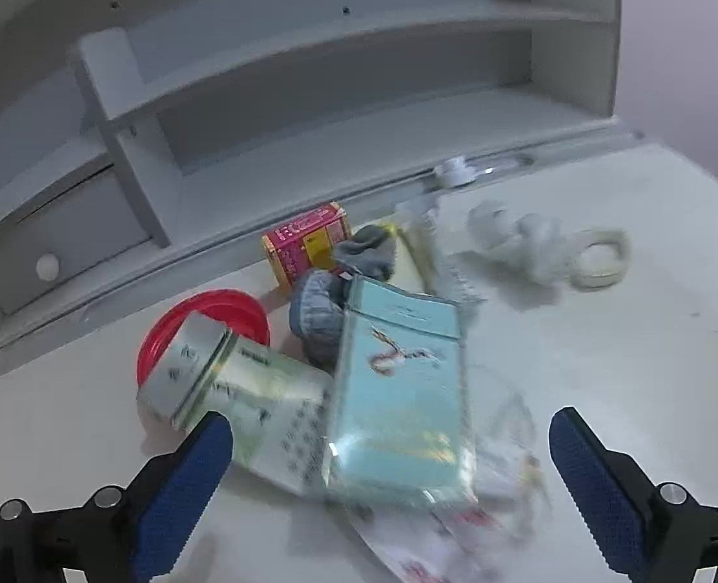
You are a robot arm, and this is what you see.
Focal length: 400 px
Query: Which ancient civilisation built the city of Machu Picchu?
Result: Machu Picchu was built by the Inca civilisation.
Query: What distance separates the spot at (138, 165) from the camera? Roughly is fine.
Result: Along the camera's viewing axis, the spot at (138, 165) is 273 millimeters out.
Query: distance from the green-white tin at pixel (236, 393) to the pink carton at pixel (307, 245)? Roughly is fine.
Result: Straight-line distance, the green-white tin at pixel (236, 393) to the pink carton at pixel (307, 245): 96 millimeters.
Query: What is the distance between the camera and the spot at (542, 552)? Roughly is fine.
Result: The camera sees the spot at (542, 552) at a depth of 128 millimeters.
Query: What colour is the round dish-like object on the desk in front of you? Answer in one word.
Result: Red
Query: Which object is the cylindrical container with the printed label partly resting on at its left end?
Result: The round plastic dish
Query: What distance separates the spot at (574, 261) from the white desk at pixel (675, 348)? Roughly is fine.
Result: The spot at (574, 261) and the white desk at pixel (675, 348) are 88 millimeters apart.
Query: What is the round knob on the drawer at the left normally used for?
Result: It is used for pulling the drawer open.
